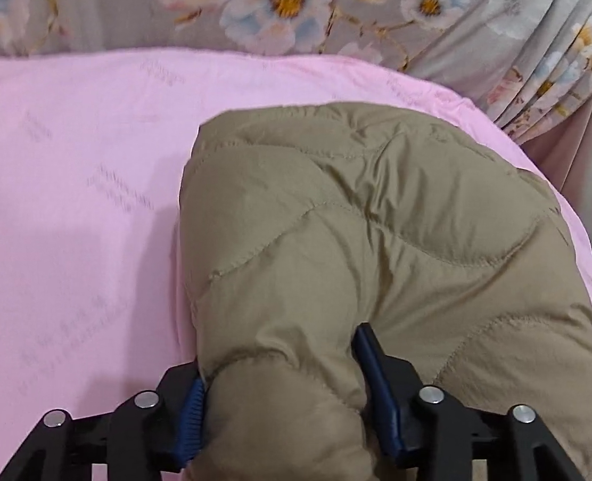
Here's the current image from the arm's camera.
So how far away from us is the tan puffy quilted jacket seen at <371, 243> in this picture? 5.4 in
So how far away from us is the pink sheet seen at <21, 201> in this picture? 9.8 in
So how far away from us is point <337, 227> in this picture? 5.1 in
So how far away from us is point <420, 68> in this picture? 26.6 in
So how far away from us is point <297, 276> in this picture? 4.3 in
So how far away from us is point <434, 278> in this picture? 5.2 in
